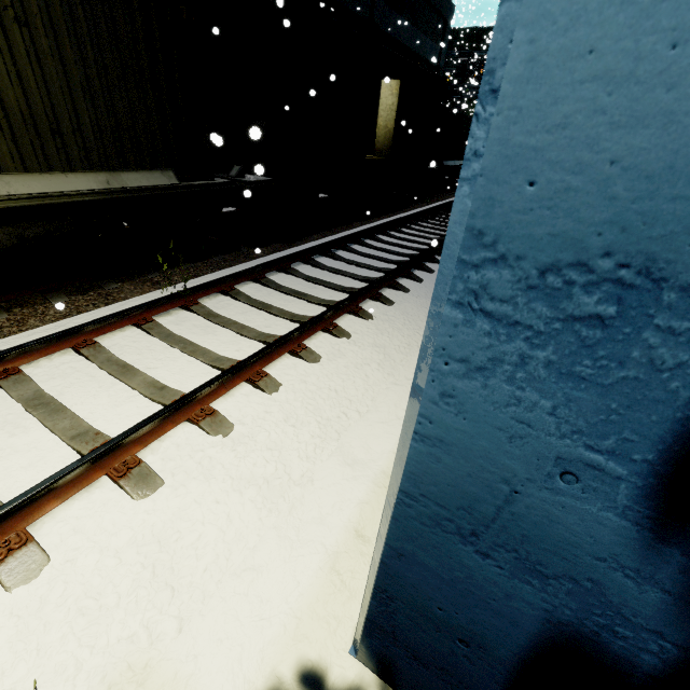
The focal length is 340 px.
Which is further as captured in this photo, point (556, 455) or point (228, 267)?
point (228, 267)

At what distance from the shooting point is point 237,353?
4449mm

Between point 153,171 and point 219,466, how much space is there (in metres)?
5.74

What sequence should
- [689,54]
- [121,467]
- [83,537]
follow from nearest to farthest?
[689,54] → [83,537] → [121,467]

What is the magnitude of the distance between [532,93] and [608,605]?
1.31 metres

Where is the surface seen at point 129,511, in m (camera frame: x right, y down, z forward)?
(-1.59, 1.23, 2.55)

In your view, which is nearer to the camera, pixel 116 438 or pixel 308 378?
pixel 116 438

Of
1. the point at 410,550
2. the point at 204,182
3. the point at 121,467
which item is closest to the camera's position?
the point at 410,550

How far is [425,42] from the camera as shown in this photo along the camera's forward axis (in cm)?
2303

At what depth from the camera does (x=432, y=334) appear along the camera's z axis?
928mm

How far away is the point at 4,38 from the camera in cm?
423

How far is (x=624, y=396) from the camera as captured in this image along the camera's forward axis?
74cm

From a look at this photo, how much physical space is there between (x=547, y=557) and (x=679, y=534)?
34cm

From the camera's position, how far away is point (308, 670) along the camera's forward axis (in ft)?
6.55

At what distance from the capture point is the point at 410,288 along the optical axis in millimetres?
6938

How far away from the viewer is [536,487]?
0.94 metres

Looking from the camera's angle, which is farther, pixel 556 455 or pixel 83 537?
pixel 83 537

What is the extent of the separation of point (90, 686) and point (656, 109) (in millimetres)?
3148

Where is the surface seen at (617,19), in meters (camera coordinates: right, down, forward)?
(0.42, -0.50, 0.53)

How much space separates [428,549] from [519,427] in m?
0.69

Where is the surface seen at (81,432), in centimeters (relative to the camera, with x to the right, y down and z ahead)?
(-240, 80, 313)

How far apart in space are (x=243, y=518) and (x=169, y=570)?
1.83ft

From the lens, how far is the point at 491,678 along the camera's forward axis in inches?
56.1
